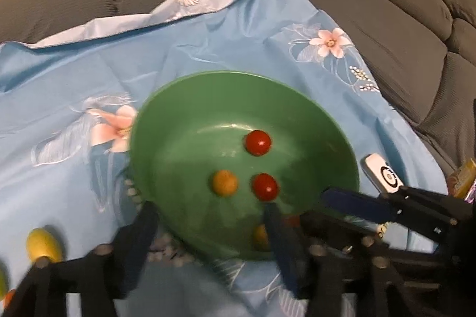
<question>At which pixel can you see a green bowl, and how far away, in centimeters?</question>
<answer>(176, 117), 23.8cm</answer>
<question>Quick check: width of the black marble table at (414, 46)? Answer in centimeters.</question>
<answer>Can't see any black marble table.</answer>
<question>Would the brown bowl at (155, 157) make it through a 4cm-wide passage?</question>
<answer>No brown bowl in view.</answer>
